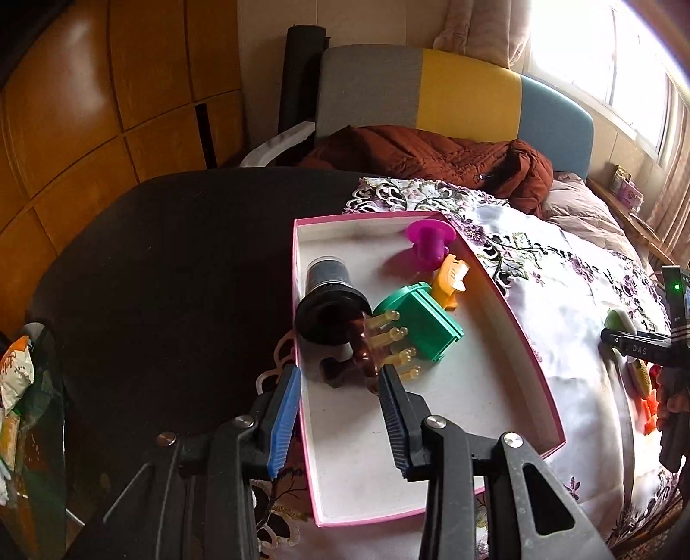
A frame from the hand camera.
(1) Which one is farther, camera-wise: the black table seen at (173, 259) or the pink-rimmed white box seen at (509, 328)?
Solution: the black table
